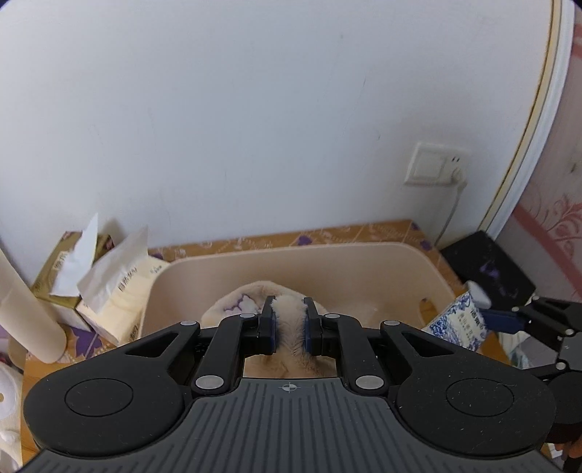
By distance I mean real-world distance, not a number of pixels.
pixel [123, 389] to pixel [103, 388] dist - 0.006 meters
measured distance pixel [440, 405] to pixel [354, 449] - 0.024 meters
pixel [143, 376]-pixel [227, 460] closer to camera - pixel [227, 460]
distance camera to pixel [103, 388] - 0.048 meters
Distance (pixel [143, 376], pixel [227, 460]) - 0.035 meters
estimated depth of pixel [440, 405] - 0.046 meters
